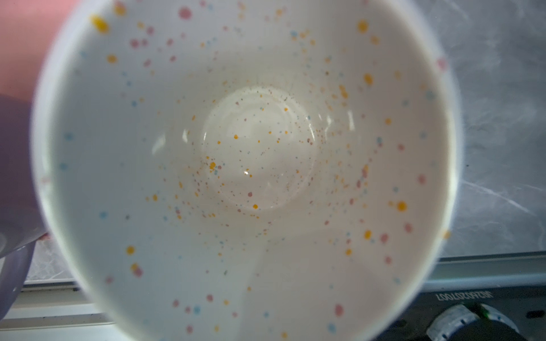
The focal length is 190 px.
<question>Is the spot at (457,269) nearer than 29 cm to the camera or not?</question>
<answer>Yes.</answer>
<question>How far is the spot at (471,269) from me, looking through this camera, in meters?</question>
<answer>About 0.153 m.</answer>
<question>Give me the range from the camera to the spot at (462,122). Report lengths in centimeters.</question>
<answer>About 13.6 cm.</answer>
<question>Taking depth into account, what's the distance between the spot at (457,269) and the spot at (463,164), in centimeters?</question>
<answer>About 8.1 cm.</answer>
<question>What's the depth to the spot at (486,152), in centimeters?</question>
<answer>About 13.9 cm.</answer>
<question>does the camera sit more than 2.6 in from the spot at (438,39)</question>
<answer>Yes.</answer>
